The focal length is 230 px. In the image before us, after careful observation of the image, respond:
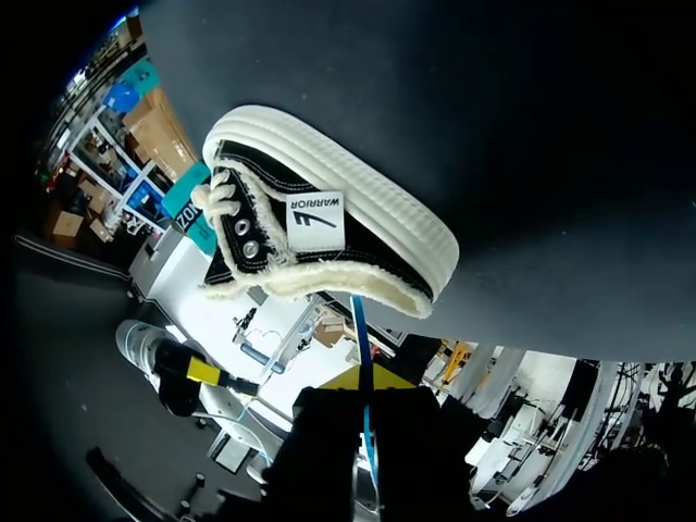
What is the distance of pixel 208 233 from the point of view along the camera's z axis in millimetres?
390

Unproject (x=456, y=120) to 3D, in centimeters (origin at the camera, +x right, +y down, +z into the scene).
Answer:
(3.8, -6.4, 7.1)

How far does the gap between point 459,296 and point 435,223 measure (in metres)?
0.10

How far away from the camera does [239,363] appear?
2.69 meters

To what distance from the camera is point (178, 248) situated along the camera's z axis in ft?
8.37

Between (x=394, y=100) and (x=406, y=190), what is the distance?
0.198ft

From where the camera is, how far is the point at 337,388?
8.3cm

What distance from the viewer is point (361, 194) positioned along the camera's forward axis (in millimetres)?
130

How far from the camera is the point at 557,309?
113 mm

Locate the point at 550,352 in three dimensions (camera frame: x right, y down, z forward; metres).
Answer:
(0.184, 0.074, 0.157)

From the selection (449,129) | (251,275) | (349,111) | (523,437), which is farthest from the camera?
(523,437)

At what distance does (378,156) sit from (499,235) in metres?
0.08

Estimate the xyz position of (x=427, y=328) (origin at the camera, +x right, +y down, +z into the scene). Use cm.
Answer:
(11.1, 8.8, 36.8)

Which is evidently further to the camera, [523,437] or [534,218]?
[523,437]

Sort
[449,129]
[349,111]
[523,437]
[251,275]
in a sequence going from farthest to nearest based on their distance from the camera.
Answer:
1. [523,437]
2. [251,275]
3. [349,111]
4. [449,129]

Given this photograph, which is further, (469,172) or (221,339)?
(221,339)

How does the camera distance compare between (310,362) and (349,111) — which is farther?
(310,362)

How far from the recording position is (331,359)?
3.06 m

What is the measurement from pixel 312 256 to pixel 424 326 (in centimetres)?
29.4

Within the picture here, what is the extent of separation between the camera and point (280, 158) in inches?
5.03

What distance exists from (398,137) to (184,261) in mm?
3605

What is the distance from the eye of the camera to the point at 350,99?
0.302ft

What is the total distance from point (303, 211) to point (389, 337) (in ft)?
4.58
